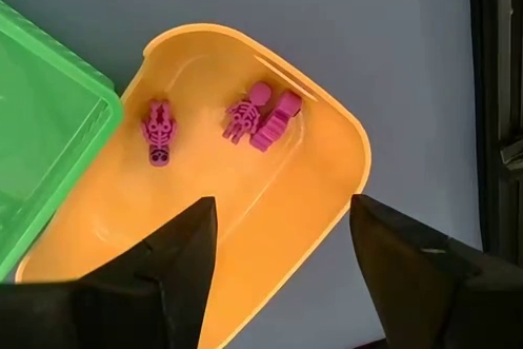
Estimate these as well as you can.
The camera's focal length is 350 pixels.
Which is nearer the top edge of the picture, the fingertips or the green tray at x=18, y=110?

The green tray at x=18, y=110.

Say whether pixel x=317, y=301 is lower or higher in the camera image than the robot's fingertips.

Lower.

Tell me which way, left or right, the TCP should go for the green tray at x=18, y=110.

left

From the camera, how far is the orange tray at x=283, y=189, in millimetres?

193

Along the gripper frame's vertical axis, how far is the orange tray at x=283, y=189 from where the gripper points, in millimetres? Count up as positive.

-28

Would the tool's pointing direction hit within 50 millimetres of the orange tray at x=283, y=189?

Yes.

